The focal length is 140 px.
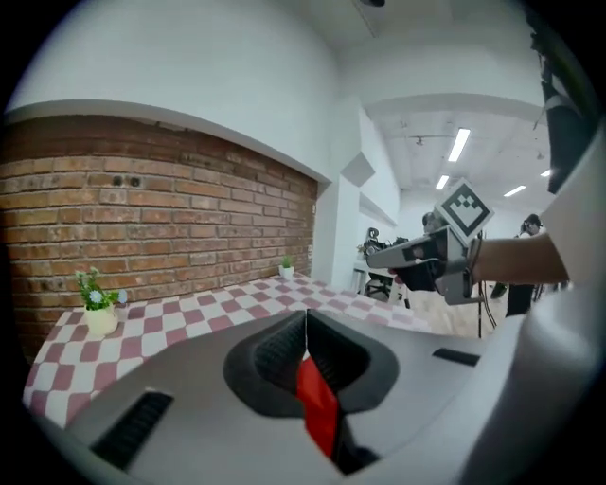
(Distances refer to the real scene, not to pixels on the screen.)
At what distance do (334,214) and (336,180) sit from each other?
0.832 feet

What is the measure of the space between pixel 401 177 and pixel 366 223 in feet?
11.322

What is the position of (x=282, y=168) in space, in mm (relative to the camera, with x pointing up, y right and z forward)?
(450, -129, 813)

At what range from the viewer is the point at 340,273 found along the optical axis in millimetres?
1133

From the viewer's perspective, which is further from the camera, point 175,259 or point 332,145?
point 332,145

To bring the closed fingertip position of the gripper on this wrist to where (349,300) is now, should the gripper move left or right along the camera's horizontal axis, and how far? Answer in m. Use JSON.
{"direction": "right", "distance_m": 0.206}

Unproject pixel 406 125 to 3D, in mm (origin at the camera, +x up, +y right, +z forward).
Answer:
(2086, 1842, 1801)

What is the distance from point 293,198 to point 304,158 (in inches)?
10.36

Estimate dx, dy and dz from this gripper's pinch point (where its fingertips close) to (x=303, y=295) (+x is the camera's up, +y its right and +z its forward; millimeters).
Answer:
(-199, -9, 543)

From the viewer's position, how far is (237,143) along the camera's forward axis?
53.0 centimetres

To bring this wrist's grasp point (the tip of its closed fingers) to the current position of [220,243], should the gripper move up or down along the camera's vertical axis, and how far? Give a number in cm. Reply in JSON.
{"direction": "up", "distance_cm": 4.4}

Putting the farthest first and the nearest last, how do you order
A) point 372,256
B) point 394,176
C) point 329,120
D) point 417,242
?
1. point 394,176
2. point 329,120
3. point 372,256
4. point 417,242

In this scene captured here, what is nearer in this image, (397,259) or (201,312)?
(397,259)

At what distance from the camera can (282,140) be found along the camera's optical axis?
618 millimetres

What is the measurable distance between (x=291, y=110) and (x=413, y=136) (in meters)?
2.985

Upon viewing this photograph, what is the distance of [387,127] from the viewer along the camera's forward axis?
1.998 meters

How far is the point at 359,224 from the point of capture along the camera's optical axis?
6.456 ft

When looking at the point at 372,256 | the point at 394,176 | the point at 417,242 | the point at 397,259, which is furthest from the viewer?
the point at 394,176

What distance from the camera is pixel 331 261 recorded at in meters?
1.046

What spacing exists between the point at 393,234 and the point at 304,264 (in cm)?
525.9

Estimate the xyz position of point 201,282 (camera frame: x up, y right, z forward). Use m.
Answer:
(-0.182, -0.453, 0.542)

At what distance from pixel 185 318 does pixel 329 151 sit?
123.0 centimetres

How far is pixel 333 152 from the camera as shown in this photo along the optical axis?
97.5 cm

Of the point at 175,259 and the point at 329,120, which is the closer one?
the point at 175,259

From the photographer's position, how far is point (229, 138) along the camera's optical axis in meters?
0.488

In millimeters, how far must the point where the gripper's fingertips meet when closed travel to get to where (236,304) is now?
516

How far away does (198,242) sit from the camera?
1.717 feet
